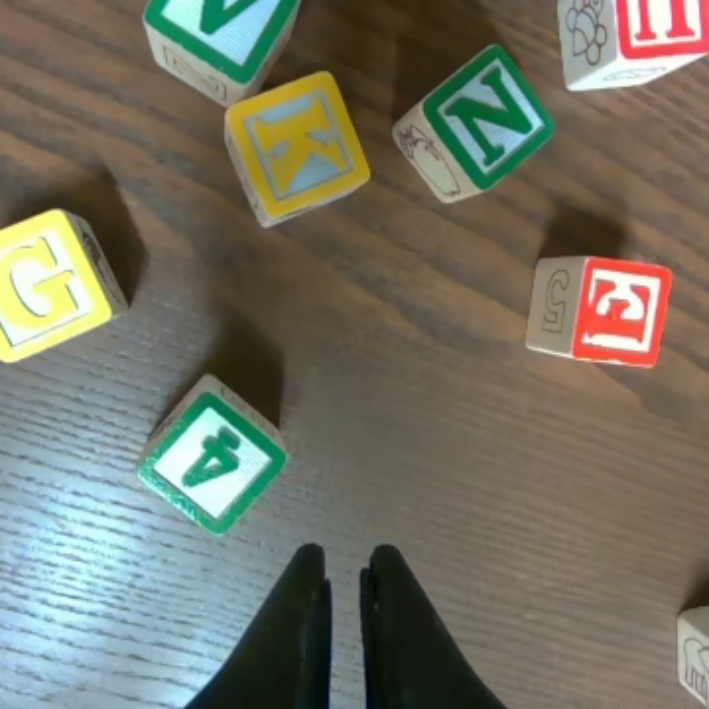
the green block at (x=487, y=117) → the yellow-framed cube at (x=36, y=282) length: 12.5 centimetres
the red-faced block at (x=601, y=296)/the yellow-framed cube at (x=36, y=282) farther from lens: the red-faced block
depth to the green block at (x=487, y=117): 17.3 centimetres
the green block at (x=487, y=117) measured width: 2.9 centimetres
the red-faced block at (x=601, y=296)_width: 3.9 centimetres
